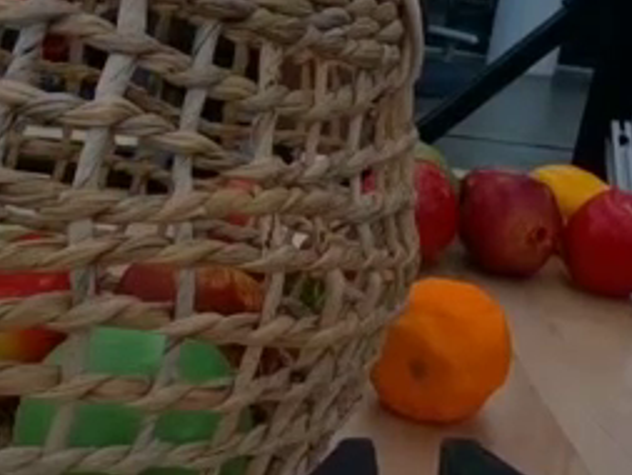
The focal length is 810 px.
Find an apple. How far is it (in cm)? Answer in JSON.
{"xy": [508, 206], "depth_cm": 62.9}
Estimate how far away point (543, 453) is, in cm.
41.8
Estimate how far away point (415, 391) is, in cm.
41.3
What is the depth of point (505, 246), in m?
0.628
